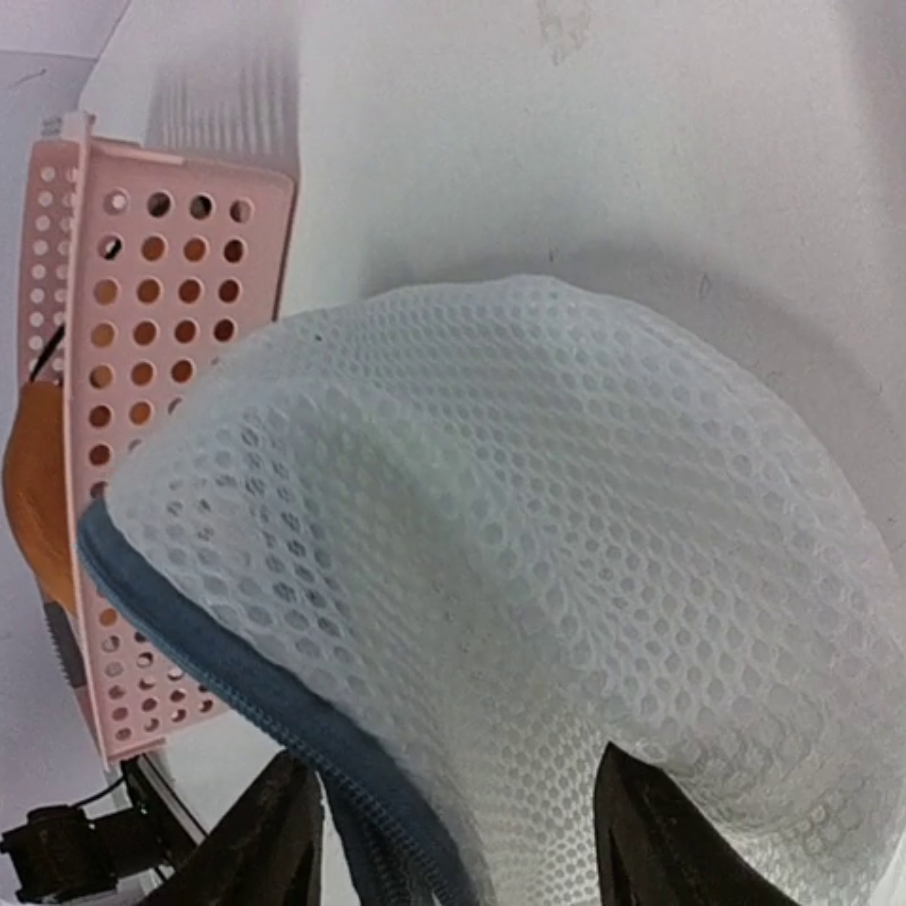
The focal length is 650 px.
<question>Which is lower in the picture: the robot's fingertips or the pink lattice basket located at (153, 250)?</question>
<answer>the robot's fingertips</answer>
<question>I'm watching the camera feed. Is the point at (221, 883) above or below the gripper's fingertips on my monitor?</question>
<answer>below</answer>
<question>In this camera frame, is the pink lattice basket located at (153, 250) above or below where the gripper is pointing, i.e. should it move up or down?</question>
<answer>up</answer>
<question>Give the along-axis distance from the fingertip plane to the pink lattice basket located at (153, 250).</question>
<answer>14.2 cm</answer>
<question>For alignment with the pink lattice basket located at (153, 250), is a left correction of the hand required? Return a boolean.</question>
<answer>true</answer>
